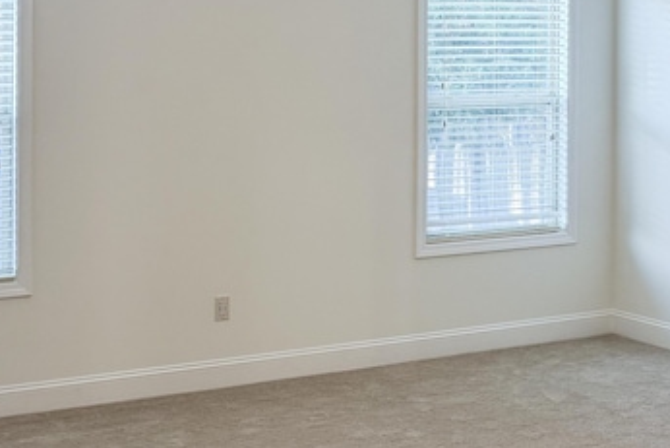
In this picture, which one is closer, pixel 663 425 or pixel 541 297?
pixel 663 425

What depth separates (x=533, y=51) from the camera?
6448 millimetres

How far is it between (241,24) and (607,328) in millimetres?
2774

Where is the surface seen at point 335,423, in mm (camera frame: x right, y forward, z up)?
(4, 5083, -865)

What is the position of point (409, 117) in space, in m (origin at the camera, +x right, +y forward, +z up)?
(0.39, 6.14, 0.55)

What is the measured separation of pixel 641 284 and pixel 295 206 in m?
2.09

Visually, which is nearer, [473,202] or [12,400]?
[12,400]

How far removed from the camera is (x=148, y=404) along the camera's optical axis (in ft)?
17.9

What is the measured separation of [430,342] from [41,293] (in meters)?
2.06

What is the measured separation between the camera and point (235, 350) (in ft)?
19.0

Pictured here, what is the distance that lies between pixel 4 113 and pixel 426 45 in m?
2.16

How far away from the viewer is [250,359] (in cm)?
580

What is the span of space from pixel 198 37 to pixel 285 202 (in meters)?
0.90

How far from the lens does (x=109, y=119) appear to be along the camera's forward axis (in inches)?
214

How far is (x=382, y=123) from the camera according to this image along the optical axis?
607cm

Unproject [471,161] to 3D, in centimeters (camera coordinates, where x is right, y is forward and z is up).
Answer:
(74, 635, 34)

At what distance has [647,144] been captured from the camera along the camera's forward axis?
6.45 m

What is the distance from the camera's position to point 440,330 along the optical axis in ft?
20.6

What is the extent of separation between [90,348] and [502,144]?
97.5 inches

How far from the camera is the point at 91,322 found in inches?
215

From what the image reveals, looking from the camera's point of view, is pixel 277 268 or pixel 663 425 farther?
pixel 277 268
